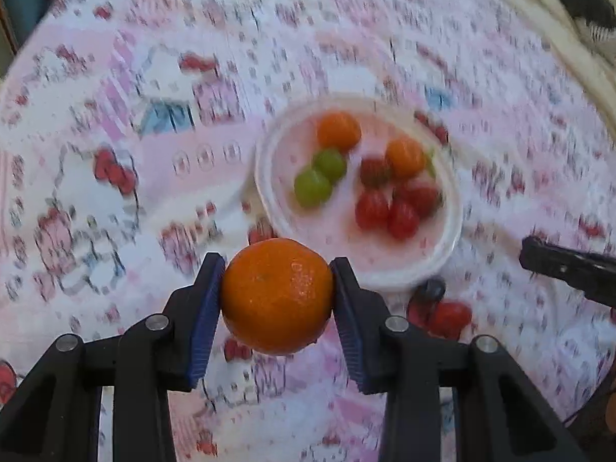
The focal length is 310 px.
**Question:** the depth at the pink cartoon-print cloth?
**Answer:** That's 22.3 cm.

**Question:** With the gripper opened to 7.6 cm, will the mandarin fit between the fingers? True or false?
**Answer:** True.

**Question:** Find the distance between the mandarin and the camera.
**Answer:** Estimated at 9.4 cm.

